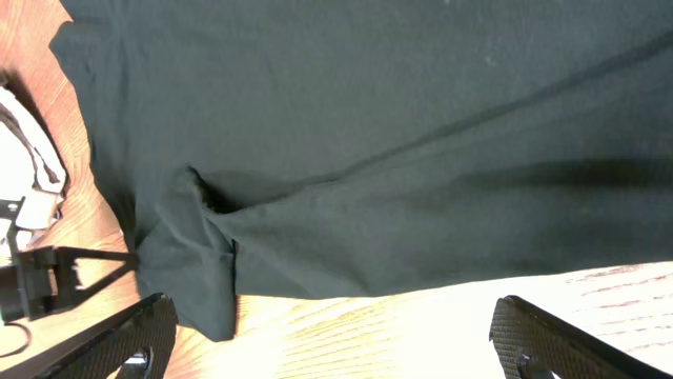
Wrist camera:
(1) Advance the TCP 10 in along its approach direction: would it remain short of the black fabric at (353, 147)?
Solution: No
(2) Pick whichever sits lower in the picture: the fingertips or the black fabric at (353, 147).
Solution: The fingertips
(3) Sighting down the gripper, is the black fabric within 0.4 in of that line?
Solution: No
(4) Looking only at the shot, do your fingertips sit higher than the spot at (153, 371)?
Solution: Yes
